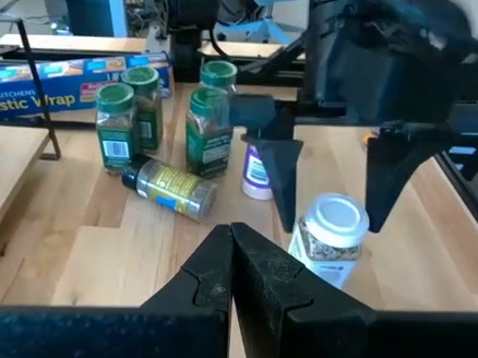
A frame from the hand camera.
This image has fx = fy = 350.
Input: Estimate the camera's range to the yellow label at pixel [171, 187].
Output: 38.1 cm
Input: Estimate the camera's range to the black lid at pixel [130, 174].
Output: 40.0 cm
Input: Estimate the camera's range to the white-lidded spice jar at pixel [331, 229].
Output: 25.7 cm
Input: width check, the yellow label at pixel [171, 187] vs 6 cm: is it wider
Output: nope
